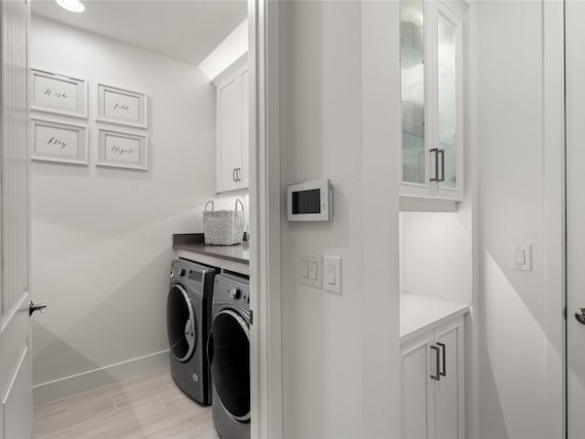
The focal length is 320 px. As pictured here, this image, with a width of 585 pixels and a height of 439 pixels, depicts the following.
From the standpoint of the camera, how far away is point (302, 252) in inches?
44.3

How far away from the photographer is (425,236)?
1758 mm

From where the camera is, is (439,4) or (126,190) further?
(126,190)

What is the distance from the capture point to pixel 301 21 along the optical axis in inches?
44.3

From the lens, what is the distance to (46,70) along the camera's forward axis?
7.14 ft

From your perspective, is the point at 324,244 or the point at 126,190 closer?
the point at 324,244

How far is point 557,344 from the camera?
137 cm

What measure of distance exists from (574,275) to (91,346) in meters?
2.90

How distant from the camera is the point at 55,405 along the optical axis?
83.4 inches

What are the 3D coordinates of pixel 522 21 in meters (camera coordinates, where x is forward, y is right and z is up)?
(1.48, 1.07, 0.92)

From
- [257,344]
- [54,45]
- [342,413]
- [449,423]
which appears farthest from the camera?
[54,45]

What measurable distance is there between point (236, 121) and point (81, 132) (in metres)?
1.11

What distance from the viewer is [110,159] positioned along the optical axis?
2420 mm

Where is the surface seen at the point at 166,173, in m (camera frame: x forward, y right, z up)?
(2.68, -1.05, 0.38)

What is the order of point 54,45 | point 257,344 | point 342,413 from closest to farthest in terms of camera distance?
point 342,413 < point 257,344 < point 54,45

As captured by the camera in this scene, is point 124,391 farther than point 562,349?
Yes

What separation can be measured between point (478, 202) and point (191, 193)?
220 cm

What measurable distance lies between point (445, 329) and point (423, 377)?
265 mm

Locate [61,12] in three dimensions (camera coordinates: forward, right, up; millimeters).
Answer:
(2153, -1544, 1379)

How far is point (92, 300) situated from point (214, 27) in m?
2.16

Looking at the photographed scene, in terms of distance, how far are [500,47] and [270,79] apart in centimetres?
122

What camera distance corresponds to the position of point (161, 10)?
2110 mm

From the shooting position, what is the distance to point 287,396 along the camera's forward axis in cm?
116
